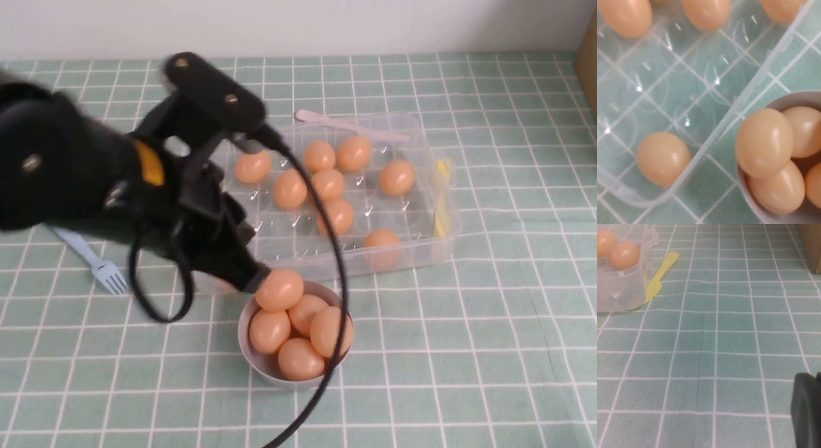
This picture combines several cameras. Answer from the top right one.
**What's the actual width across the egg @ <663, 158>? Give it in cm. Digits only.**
4.2

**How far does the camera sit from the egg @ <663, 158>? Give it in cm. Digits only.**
28.2

